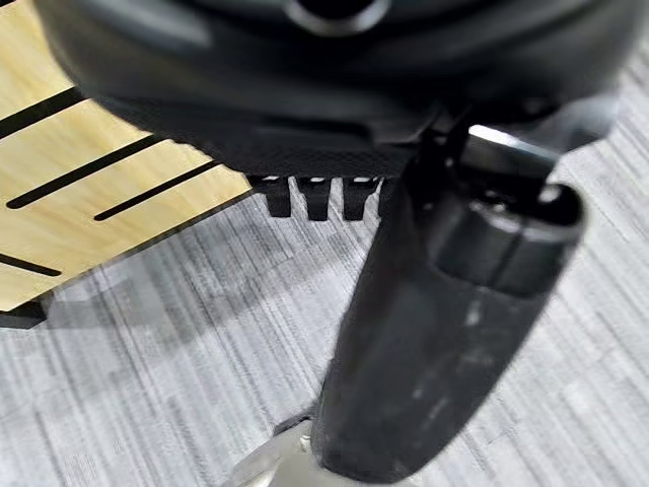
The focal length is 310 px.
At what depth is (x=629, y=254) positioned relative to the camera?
0.669 m

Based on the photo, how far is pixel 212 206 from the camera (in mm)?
561

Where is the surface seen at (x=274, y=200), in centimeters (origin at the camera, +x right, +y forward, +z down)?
(-3.1, 14.2, -2.5)

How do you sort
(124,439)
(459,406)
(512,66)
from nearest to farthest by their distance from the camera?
(512,66), (459,406), (124,439)

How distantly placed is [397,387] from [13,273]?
0.605 metres

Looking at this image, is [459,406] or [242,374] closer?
[459,406]

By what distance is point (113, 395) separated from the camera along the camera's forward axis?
21.48 inches

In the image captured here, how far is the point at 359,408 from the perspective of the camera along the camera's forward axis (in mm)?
73

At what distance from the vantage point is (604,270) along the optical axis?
654 millimetres

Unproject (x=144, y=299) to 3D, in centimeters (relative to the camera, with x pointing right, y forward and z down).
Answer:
(-37.8, 59.5, 8.7)

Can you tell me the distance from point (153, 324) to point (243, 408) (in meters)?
0.233

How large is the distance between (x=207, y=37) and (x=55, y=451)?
0.762m

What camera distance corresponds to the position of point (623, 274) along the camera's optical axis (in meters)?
0.654

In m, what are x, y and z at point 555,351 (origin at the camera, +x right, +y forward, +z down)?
(0.412, 0.595, 0.186)

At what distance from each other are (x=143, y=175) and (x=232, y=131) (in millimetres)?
433

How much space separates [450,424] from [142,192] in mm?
496

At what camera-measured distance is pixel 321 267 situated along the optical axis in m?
0.626

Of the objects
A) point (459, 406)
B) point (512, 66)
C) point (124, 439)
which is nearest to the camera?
point (512, 66)

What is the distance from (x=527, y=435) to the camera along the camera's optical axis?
1.800 feet

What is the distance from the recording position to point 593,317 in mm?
620

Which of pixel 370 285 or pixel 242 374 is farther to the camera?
pixel 242 374

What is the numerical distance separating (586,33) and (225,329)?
62.2 centimetres

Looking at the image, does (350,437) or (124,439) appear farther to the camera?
(124,439)
